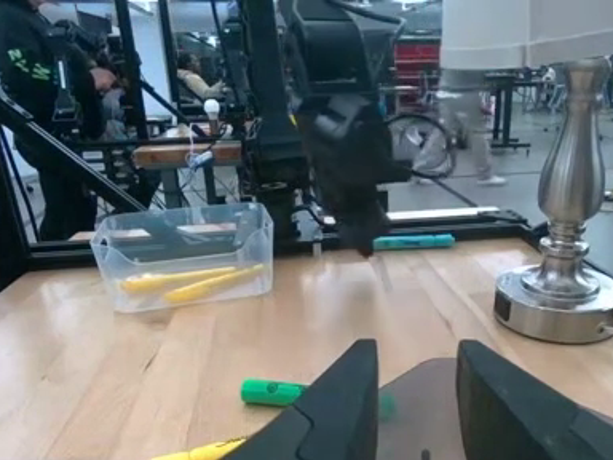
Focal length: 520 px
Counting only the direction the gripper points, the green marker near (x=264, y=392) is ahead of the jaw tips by 26.3 centimetres.
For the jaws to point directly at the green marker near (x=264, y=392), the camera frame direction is down.
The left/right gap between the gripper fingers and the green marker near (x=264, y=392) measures 9.1 centimetres left.
